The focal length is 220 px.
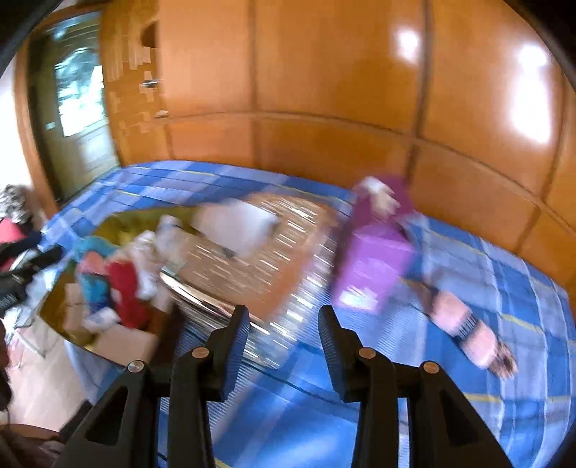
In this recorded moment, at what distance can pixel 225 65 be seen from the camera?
40.8cm

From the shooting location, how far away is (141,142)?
1246mm

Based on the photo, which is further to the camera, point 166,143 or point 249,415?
point 166,143

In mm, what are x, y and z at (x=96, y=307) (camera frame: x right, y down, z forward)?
(-245, 74, 206)

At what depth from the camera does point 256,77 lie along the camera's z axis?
40.9 cm

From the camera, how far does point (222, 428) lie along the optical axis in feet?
0.515

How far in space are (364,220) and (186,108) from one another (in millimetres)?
670

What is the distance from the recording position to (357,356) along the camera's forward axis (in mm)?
74

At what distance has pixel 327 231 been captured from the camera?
22.5 cm

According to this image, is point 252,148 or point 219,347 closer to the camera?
point 219,347

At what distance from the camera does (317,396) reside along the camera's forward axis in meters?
0.186

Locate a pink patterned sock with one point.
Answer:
(468, 324)

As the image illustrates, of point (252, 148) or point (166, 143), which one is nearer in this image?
point (252, 148)

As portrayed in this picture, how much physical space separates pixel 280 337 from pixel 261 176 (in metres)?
0.452

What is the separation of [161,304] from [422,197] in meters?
0.548

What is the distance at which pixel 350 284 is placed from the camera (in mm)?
232

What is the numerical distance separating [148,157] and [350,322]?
67.36 inches

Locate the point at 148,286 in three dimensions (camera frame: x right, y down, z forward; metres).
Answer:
(-0.181, 0.047, 0.257)
